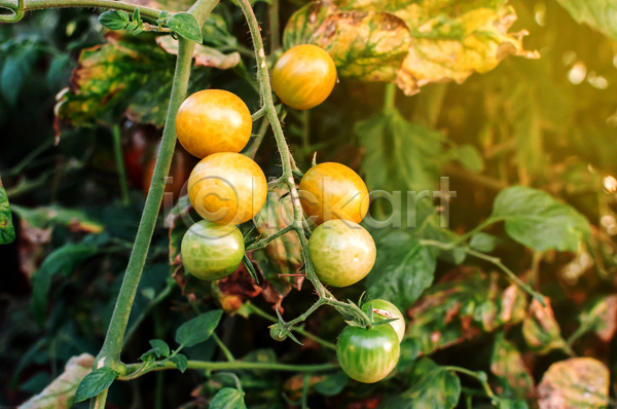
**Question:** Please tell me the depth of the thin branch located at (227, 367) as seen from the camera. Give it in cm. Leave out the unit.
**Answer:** 28.2

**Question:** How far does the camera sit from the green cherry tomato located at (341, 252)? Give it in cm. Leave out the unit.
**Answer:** 19.1

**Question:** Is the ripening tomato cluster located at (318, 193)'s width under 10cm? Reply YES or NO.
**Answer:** YES

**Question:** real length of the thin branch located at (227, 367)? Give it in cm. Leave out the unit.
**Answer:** 10.2

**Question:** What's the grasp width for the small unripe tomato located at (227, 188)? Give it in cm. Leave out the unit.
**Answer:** 2.7

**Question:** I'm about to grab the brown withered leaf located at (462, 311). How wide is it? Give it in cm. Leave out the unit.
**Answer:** 3.4

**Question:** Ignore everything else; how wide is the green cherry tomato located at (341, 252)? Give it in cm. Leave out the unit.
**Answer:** 2.3

